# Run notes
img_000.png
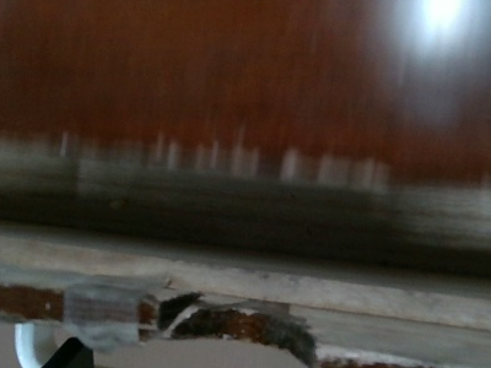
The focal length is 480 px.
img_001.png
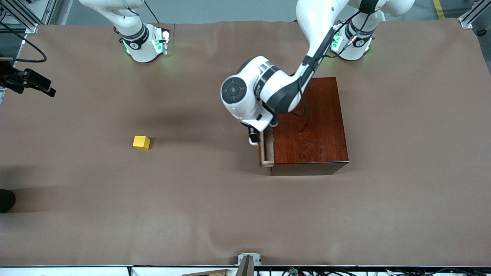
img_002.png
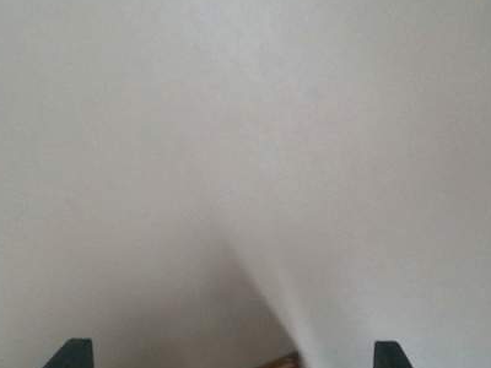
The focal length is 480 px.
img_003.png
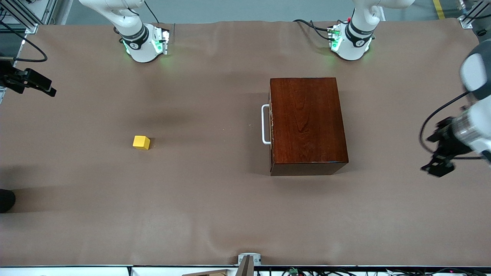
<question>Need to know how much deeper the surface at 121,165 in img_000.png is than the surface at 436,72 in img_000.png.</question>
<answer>It's 7.2 cm deeper.</answer>
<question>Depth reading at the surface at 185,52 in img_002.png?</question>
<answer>Roughly 52.1 cm.</answer>
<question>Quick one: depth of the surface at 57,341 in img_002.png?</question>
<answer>The surface at 57,341 in img_002.png sits about 54.5 cm away.</answer>
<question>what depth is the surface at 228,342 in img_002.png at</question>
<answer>The depth is 53.5 cm.</answer>
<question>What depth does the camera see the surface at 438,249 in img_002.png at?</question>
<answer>Roughly 51.8 cm from the viewpoint.</answer>
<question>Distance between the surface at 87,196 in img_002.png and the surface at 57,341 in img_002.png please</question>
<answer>17.0 cm</answer>
